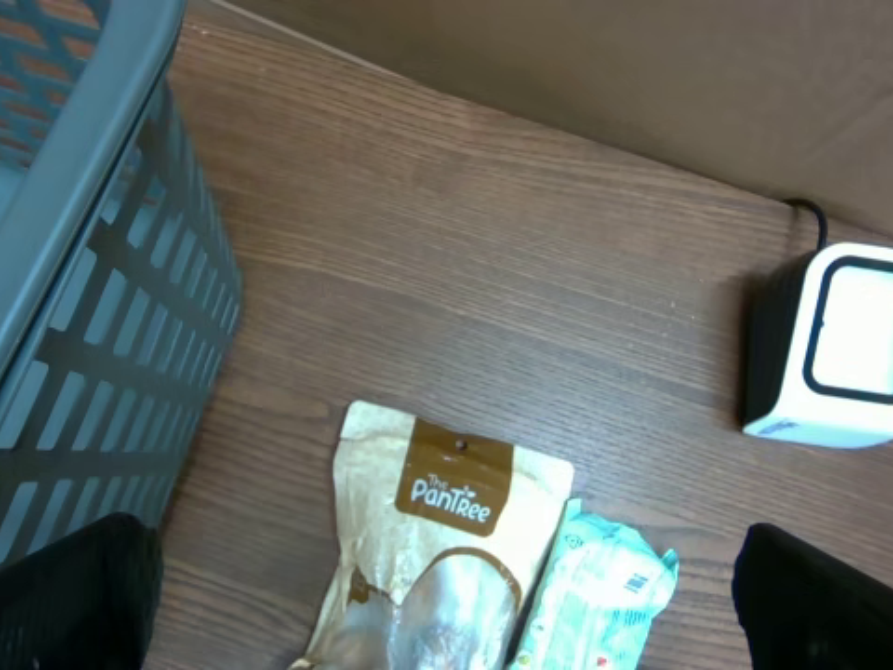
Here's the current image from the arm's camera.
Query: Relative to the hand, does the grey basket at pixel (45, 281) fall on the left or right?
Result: left
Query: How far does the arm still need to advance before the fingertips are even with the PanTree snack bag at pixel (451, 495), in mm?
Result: 217
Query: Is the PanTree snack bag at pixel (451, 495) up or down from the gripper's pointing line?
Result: down
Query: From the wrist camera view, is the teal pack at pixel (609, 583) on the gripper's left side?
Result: No.
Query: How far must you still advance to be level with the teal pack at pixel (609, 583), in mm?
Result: 197
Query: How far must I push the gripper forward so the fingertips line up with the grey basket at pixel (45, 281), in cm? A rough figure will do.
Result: 7
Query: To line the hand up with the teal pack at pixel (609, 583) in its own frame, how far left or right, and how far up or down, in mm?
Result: right 103 / down 229
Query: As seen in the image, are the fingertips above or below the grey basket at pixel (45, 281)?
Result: Below.
